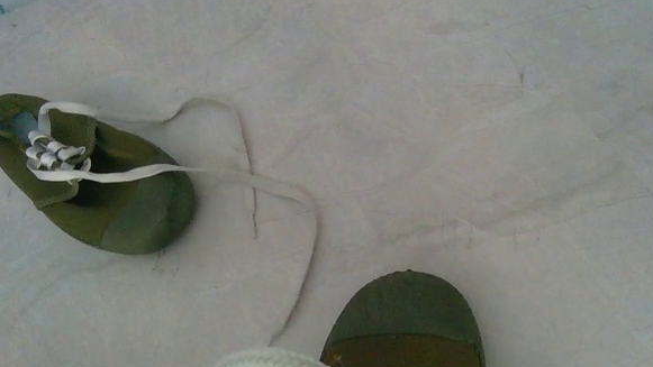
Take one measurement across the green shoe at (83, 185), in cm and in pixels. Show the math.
Real size: about 9.7 cm
Endpoints: (64, 231), (109, 126)
Size in pixels = sqrt((109 - 64)^2 + (231 - 126)^2) = 114 px
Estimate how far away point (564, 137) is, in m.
0.274
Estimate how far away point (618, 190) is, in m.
0.256
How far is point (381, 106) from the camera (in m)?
0.328
